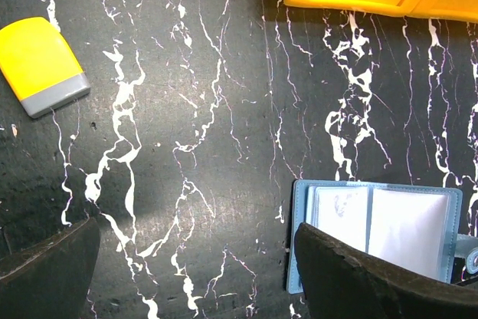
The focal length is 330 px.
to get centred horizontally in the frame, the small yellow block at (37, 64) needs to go right.
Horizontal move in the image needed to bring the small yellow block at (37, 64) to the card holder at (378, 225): right.
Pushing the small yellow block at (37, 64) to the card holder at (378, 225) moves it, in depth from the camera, farther
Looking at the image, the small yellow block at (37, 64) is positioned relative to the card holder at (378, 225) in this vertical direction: up.
